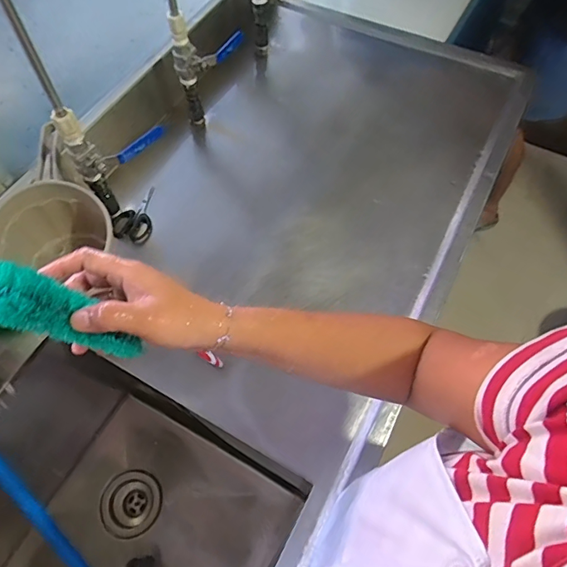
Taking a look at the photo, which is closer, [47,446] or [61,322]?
[61,322]

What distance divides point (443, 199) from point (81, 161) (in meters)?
0.576

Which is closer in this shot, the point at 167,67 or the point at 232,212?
the point at 167,67

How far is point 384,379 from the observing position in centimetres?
41.8

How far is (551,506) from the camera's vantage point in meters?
0.215

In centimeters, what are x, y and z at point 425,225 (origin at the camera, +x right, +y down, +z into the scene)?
(24.0, -9.7, 74.6)

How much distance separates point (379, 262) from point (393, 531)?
19.09 inches

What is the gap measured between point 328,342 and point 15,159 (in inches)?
24.45

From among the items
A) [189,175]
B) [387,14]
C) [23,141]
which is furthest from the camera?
[387,14]

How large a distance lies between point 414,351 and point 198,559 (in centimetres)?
67.2

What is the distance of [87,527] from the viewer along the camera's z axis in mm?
817

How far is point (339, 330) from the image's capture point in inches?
15.87

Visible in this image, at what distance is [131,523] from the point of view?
849 mm

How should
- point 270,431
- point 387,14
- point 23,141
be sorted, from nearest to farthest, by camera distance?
1. point 270,431
2. point 23,141
3. point 387,14

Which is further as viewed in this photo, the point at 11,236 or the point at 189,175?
the point at 189,175

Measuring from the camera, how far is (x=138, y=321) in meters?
0.317

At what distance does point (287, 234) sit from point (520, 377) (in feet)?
1.520

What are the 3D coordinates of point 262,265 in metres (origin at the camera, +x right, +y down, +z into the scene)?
(-0.034, -0.029, 0.698)

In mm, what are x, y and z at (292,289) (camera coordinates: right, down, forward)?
(14, 9, 704)

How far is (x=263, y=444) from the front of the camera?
56.2 cm

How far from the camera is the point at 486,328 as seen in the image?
2072 mm

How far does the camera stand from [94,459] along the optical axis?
0.860 metres

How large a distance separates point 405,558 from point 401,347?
0.597 ft
